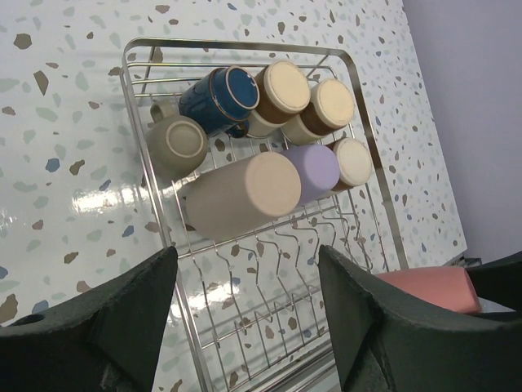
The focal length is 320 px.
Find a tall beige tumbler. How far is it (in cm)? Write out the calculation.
Position in the image: (236, 198)
Opposite edges: (230, 163), (254, 228)
Apparent size = √((254 − 230)² + (228 − 163)²) = 69 px
Real size ≈ 6.6 cm
Depth = focal length × real size / apparent size = 320 × 6.6 / 69 = 30.6 cm
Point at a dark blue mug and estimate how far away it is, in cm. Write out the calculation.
Position in the image: (222, 100)
Opposite edges: (203, 78), (238, 122)
Apparent size = √((238 − 203)² + (122 − 78)²) = 56 px
Real size ≈ 6.0 cm
Depth = focal length × real size / apparent size = 320 × 6.0 / 56 = 34.3 cm
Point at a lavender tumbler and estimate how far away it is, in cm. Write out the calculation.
Position in the image: (316, 162)
Opposite edges: (305, 145), (322, 195)
Apparent size = √((322 − 305)² + (195 − 145)²) = 53 px
Real size ≈ 5.8 cm
Depth = focal length × real size / apparent size = 320 × 5.8 / 53 = 35.0 cm
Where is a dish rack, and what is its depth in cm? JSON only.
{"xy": [267, 322], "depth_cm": 44.0}
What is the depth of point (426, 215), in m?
0.676
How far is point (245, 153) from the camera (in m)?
0.460
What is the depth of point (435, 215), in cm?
69.1
